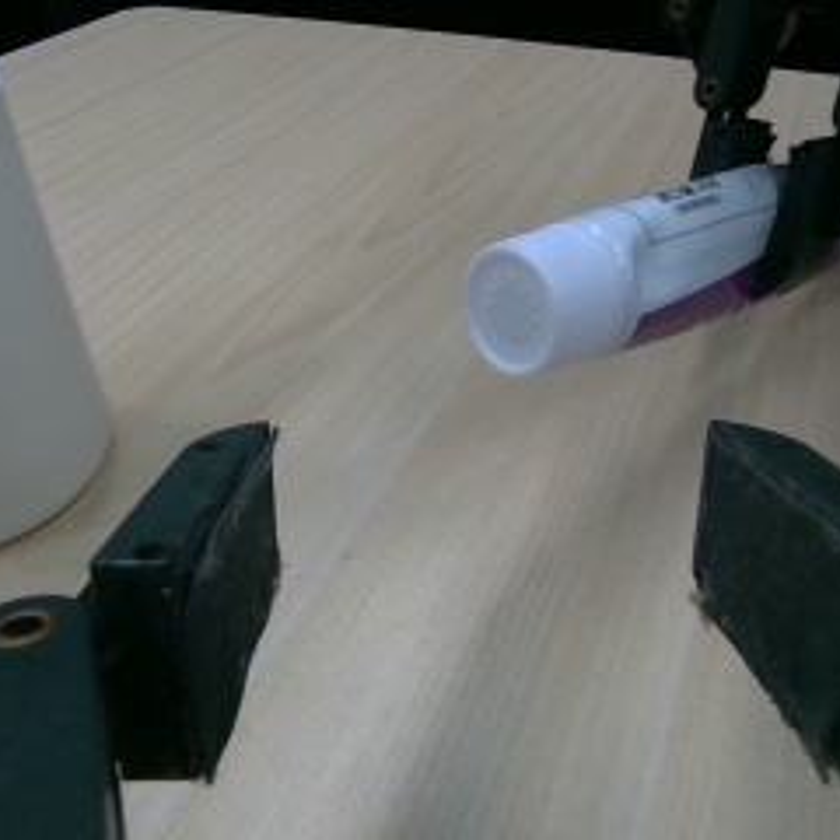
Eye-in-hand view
* **grip width for the cap:** 34 millimetres
* **the cap z distance from camera:** 151 millimetres
